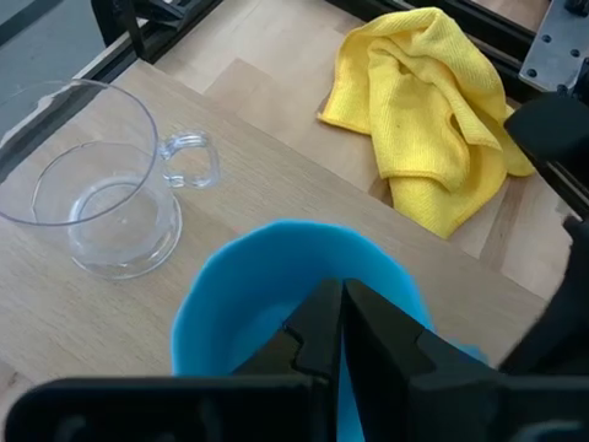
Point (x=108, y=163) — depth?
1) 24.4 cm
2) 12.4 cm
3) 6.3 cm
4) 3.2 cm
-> 1
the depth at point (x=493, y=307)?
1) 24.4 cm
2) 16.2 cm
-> 1
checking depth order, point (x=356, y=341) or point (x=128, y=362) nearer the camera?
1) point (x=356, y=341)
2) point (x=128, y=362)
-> 1
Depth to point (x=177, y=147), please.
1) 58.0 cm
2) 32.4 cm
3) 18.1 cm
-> 3
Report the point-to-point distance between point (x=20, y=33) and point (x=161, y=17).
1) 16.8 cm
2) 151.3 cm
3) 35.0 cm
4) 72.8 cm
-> 2
